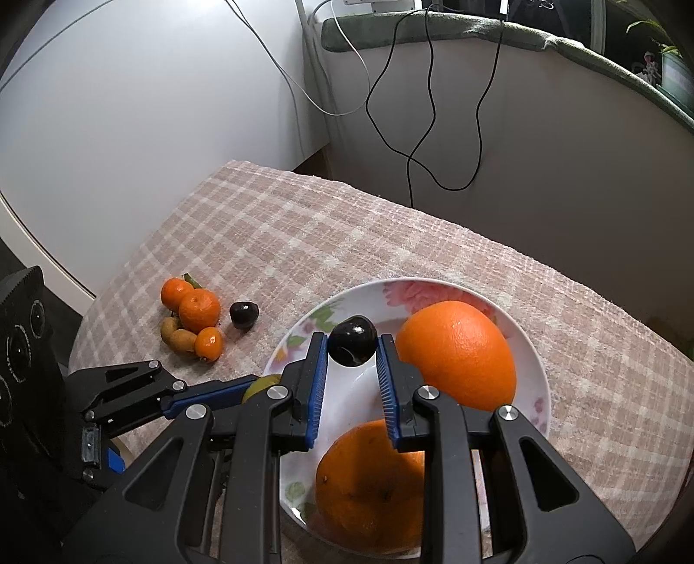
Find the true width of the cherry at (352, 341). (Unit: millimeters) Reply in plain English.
The estimated width of the cherry at (352, 341) is 25 mm.
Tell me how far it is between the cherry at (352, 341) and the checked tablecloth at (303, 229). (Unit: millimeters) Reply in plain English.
The distance from the cherry at (352, 341) to the checked tablecloth at (303, 229) is 181 mm.
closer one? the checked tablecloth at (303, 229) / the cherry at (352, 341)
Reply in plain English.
Between the checked tablecloth at (303, 229) and the cherry at (352, 341), the one more in the foreground is the cherry.
